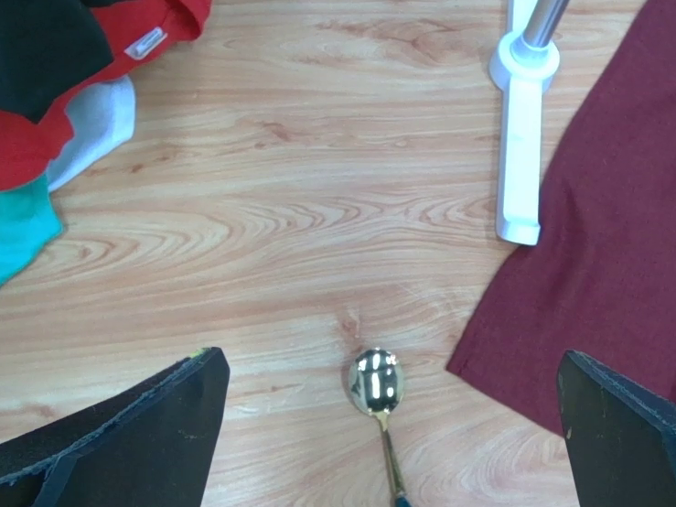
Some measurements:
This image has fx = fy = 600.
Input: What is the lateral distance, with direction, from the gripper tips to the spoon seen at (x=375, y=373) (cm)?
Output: left 1.3 cm
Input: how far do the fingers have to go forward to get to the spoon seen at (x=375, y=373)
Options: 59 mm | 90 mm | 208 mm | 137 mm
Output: 137 mm
